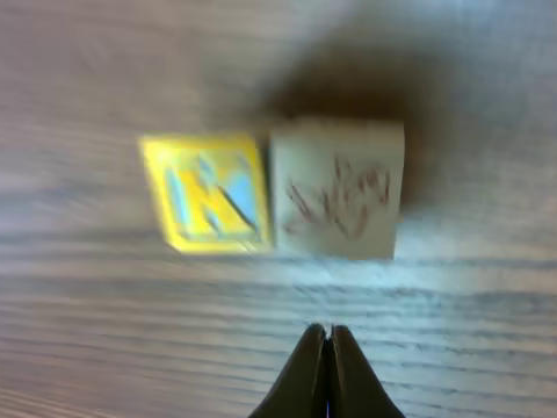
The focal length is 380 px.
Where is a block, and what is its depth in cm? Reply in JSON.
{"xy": [338, 157], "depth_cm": 8.6}
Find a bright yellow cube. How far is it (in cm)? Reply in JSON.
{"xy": [207, 174], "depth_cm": 9.4}
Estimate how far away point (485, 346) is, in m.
0.132
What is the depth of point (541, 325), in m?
0.126
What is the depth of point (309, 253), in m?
0.097
